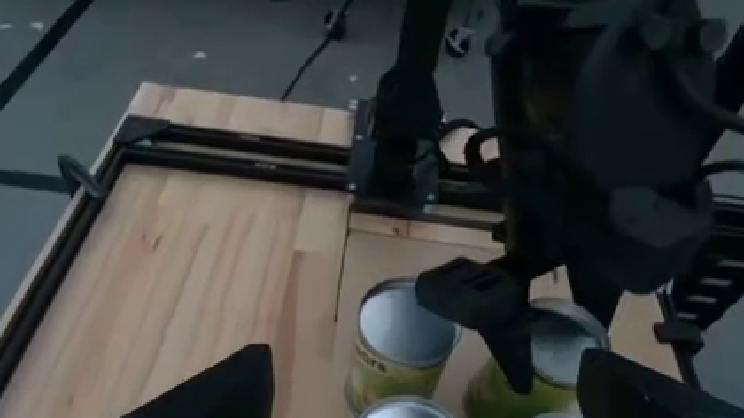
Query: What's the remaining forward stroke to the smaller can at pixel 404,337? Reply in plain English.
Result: Along where the gripper points, the separation between its tips and the smaller can at pixel 404,337 is 23.8 centimeters.
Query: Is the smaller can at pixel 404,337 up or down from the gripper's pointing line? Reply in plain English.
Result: In the end effector's frame, the vertical direction toward the smaller can at pixel 404,337 is down.
